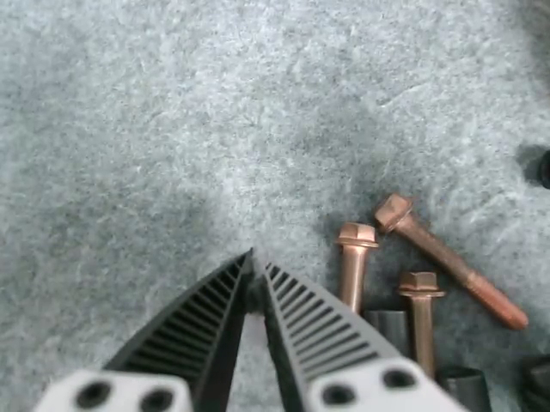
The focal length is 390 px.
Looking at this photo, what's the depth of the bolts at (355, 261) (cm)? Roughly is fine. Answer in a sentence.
I'd estimate 16 centimeters.
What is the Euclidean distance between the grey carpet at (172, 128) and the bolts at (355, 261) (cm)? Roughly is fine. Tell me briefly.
Just about 10 centimeters.
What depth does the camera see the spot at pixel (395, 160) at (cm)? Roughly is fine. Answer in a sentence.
The spot at pixel (395, 160) sits about 17 centimeters away.
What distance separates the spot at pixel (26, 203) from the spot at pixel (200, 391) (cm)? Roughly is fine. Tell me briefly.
14 centimeters or so.
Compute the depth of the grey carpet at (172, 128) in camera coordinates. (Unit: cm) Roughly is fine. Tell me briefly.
Roughly 18 centimeters from the viewpoint.
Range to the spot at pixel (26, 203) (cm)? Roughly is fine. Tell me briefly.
Roughly 17 centimeters.
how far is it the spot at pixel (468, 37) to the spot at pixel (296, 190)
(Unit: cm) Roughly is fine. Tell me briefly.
Around 11 centimeters, point to point.
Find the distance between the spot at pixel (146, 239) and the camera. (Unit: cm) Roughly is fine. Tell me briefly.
17 centimeters from the camera.
